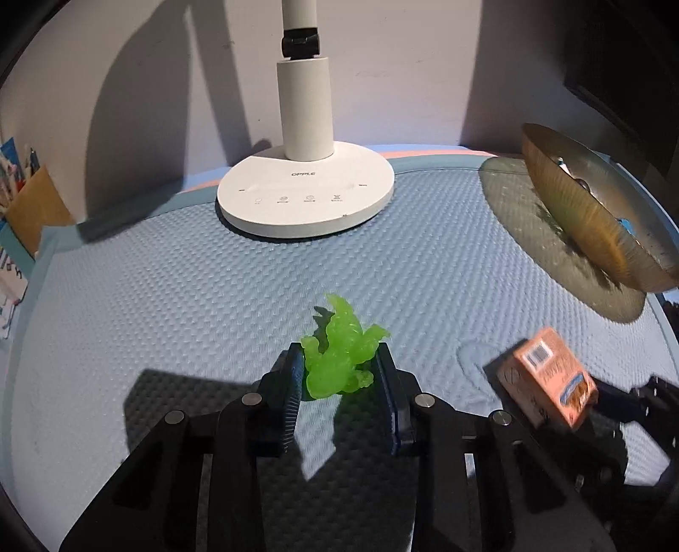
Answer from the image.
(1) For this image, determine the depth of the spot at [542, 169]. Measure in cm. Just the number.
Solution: 15.9
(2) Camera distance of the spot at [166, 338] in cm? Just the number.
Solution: 13.2
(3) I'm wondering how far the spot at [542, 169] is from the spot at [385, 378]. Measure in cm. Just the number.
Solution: 22.1
